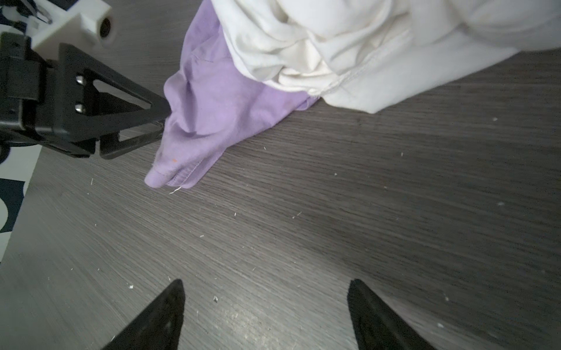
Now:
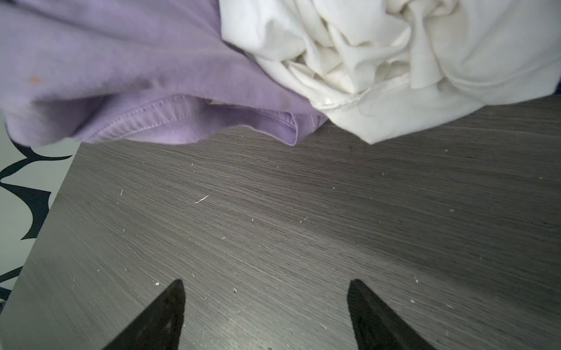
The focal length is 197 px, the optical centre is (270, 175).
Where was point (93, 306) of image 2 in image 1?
[68, 308]
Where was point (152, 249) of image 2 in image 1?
[125, 247]
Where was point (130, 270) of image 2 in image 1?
[103, 270]
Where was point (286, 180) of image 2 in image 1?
[275, 165]
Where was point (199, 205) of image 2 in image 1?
[173, 196]
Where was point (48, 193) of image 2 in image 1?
[22, 183]
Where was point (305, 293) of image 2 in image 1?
[299, 306]
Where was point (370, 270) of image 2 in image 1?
[383, 282]
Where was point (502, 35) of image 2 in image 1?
out of view
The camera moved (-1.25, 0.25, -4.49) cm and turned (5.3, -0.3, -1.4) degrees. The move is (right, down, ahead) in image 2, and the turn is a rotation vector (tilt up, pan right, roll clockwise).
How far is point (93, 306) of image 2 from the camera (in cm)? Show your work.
Match in image 1: (68, 308)
Lens distortion: small, but non-square pixels can throw off triangulation
Depth by eye ~ 30.2 cm
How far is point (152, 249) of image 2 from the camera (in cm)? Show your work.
Match in image 1: (125, 247)
Lens distortion: small
Without the rotation = (125, 247) rotated by (-5.3, 0.3, 1.4) degrees = (119, 264)
Shift in x = 119 - 152 = -33 px
Pixels from centre = 119 - 270 = -151 px
Depth = (focal length * move right - pixels from centre * move ahead) / shift = (197 * (-1.25) - (-151) * (-4.49)) / (-33) = (-246.25 - 677.99) / (-33) = -924.24 / (-33) = 28.0 cm
